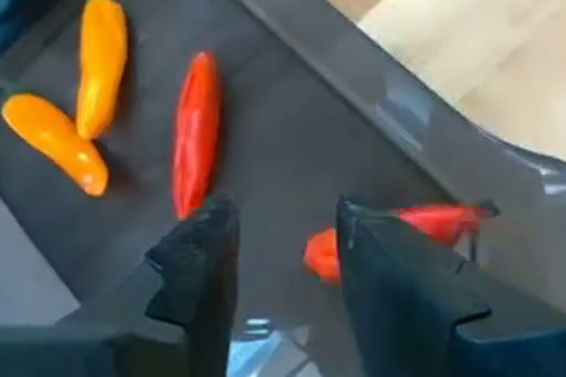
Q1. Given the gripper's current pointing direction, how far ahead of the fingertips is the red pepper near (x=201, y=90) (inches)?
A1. 3.3 in

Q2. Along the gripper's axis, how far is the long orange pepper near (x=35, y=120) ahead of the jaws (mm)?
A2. 87 mm

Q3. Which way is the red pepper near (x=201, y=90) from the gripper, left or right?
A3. left

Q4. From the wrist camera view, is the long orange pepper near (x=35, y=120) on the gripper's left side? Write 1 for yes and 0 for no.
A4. 1

